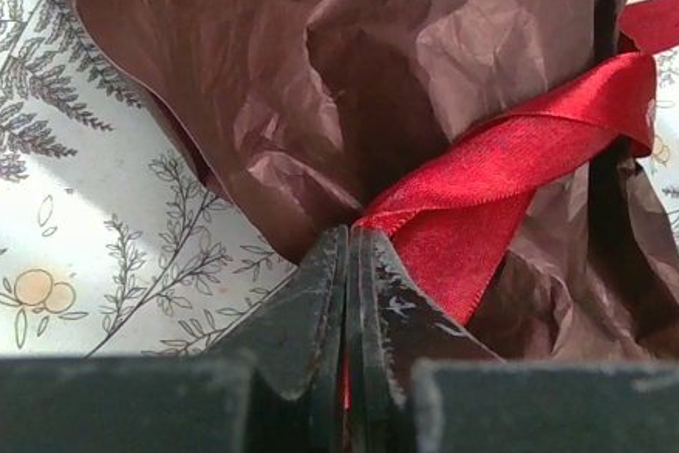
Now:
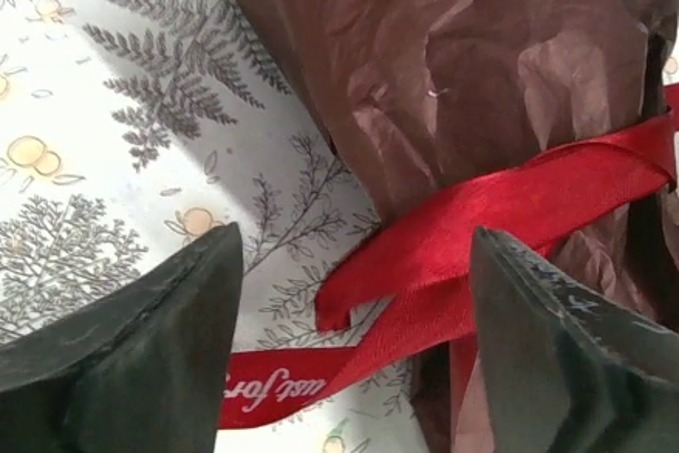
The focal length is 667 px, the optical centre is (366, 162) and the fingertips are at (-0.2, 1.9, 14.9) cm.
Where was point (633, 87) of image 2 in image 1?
[578, 49]
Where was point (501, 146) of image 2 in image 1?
[412, 151]
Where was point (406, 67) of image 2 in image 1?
[289, 77]
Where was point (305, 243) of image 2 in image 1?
[180, 292]
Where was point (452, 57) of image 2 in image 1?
[339, 51]
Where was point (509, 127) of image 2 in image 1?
[418, 130]
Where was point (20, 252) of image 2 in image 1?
out of view
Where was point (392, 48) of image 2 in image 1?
[268, 65]
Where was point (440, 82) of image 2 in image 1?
[333, 84]
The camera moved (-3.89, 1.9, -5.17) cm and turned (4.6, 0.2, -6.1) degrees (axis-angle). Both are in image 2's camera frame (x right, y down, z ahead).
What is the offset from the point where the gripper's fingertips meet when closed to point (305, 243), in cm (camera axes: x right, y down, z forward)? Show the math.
In image 1: (180, 292)
Lens distortion: small
Corrected for the turn = (180, 292) rotated by (-4.6, -0.2, 6.1) degrees = (158, 327)
Parallax in x = 158 - 305 = -147 px
Pixels from centre = 158 - 366 = -208 px
Depth = (focal length * move right - pixels from centre * move ahead) / parallax = (667 * (-3.89) - (-208) * (-5.17)) / (-147) = (-2594.63 - 1075.36) / (-147) = -3669.99 / (-147) = 25.0 cm
Right of the camera = (x - centre x) * depth / focal length = (305 - 366) * 25.0 / 667 = -2.3 cm
Down from the camera = (y - centre y) * depth / focal length = (243 - 162) * 25.0 / 667 = 3.0 cm
Offset = (right, down, depth) - fingertips = (-2.3, 3.0, 25.0) - (-0.2, 1.9, 14.9) = (-2.1, 1.1, 10.1) cm
Is that point where the fingertips would close? no
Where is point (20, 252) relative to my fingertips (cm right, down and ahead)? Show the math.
In image 1: out of view, so can't triangulate
Depth: about 20.9 cm
Right of the camera = (x - centre x) * depth / focal length = (20 - 366) * 20.9 / 667 = -10.8 cm
Down from the camera = (y - centre y) * depth / focal length = (252 - 162) * 20.9 / 667 = 2.8 cm
Offset = (right, down, depth) - fingertips = (-10.8, 2.8, 20.9) - (-0.2, 1.9, 14.9) = (-10.6, 0.9, 6.0) cm
Is that point where the fingertips would close? no
